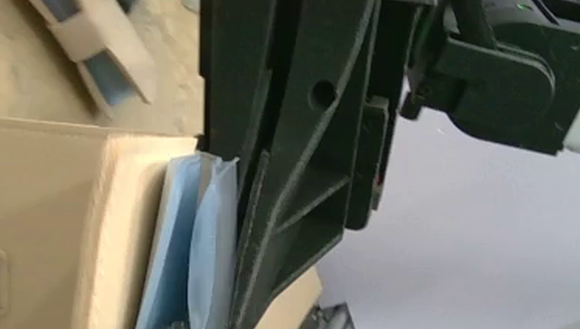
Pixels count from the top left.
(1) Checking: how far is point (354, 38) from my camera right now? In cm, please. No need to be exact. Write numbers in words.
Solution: Twenty-one centimetres.
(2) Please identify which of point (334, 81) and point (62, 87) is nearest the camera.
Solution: Point (334, 81).
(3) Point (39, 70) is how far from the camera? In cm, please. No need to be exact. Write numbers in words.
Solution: Thirty-four centimetres.
